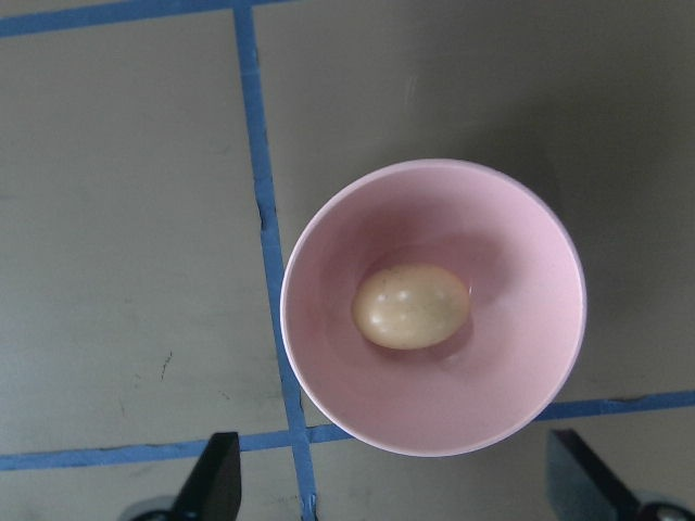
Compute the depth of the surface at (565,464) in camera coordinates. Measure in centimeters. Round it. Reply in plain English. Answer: Close to 13 cm.
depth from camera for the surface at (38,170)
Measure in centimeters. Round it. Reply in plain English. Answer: I'd estimate 27 cm.
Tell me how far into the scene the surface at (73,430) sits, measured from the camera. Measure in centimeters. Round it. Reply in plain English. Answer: It's roughly 30 cm from the lens.
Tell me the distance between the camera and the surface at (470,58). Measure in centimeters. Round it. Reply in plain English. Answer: Approximately 26 cm.
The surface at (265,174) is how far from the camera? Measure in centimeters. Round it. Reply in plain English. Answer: The camera is 27 cm from the surface at (265,174).
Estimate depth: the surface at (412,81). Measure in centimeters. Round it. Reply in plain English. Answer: Close to 26 cm.
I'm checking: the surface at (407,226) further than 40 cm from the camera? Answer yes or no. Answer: No
